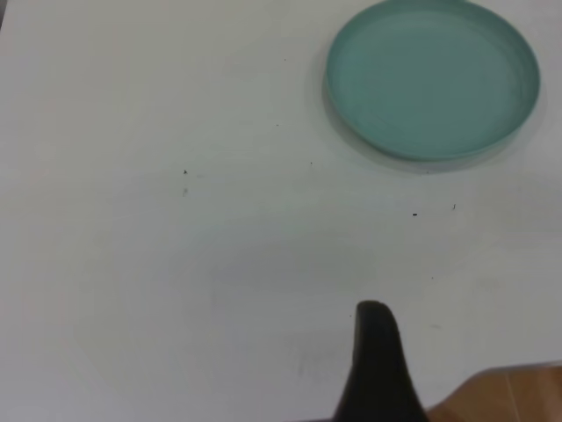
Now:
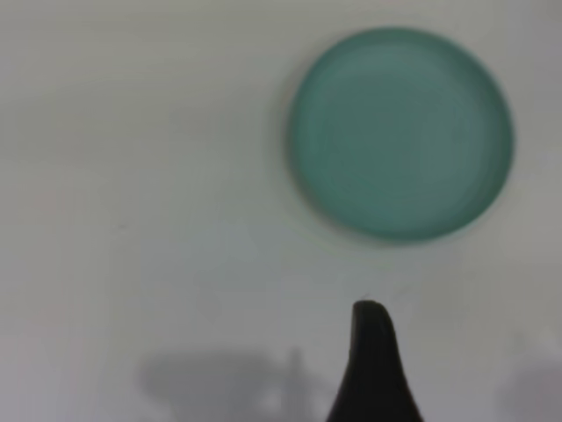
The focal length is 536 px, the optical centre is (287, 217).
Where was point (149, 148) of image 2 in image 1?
[203, 110]
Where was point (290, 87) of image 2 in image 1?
[325, 53]
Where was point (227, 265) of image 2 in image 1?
[278, 199]
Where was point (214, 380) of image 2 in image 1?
[271, 298]
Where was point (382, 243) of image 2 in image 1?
[424, 171]
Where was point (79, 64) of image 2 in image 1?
[142, 53]
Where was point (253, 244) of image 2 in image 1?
[300, 180]
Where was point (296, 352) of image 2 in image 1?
[349, 270]
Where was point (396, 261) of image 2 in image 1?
[439, 185]
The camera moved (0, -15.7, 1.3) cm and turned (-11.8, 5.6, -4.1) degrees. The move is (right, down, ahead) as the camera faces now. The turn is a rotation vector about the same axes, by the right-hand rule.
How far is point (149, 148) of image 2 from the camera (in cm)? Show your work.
Match in image 1: (203, 110)
Lens distortion: small
Without the rotation = (203, 110) rotated by (11.8, -5.6, 4.1) degrees = (153, -24)
Parallax in y = -24 - 148 = -172 px
Pixels from centre = -24 - 217 = -241 px
Depth = (focal length × move down - pixels from centre × move ahead) / parallax = (536 × (-15.7) - (-241) × 1.3) / (-172) = (-8415.2 - (-313.3)) / (-172) = -8101.9 / (-172) = 47.1 cm
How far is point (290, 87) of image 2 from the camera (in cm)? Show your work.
Match in image 1: (325, 53)
Lens distortion: small
Without the rotation = (325, 53) rotated by (11.8, -5.6, 4.1) degrees = (290, -75)
Parallax in y = -75 - 87 = -162 px
Pixels from centre = -75 - 217 = -292 px
Depth = (focal length × move down - pixels from centre × move ahead) / parallax = (536 × (-15.7) - (-292) × 1.3) / (-162) = (-8415.2 - (-379.6)) / (-162) = -8035.6 / (-162) = 49.6 cm
